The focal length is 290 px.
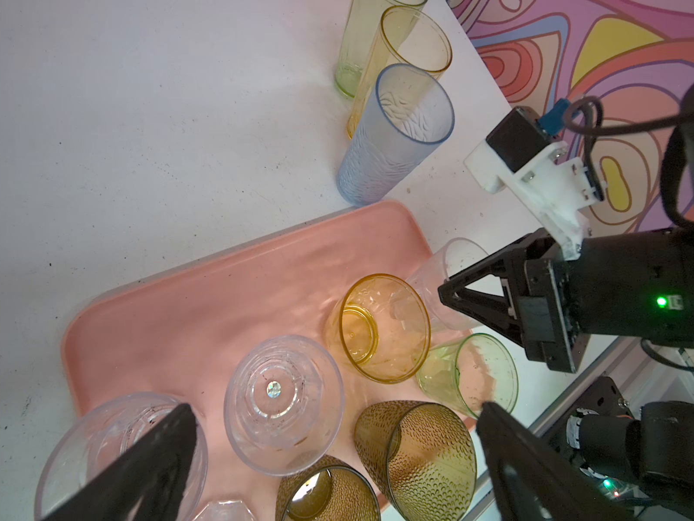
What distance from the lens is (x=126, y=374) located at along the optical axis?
24.4cm

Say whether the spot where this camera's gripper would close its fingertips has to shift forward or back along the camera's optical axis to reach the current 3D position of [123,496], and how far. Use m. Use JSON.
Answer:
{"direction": "back", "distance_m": 0.033}

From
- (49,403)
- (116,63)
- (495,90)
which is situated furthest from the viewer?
(495,90)

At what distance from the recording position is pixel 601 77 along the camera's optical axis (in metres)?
0.490

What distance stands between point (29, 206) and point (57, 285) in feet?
0.251

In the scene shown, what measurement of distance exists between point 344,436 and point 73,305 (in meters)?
0.271

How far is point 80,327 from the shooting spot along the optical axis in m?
0.240

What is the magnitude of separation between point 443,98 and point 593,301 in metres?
0.208

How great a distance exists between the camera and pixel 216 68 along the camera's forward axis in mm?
368

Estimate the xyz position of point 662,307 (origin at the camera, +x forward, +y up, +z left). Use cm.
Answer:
(16.2, -2.3, -16.8)

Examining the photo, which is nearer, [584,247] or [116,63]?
[584,247]

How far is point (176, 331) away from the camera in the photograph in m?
0.265

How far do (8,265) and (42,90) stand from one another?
178 mm

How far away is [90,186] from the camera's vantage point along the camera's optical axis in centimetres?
27.8

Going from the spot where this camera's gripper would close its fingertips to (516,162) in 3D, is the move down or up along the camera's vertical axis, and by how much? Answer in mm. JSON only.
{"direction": "up", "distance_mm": 108}

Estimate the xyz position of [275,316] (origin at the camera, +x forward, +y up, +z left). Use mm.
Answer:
(300, -54, 74)

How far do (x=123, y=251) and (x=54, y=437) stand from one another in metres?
0.147

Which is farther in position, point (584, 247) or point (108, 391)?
point (108, 391)

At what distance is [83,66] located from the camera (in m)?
0.310

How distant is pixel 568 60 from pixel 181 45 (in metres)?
0.623

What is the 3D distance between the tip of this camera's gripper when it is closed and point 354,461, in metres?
0.231

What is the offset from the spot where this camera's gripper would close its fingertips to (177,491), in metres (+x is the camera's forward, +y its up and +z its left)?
(-0.011, -0.015, 0.046)

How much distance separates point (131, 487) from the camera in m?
0.066

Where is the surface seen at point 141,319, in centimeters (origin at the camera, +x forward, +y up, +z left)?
(25.8, -5.0, 18.7)

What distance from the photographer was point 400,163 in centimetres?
28.3

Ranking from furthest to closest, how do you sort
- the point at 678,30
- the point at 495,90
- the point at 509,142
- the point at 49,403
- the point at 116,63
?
the point at 495,90, the point at 678,30, the point at 116,63, the point at 49,403, the point at 509,142

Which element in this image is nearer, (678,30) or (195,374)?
(195,374)
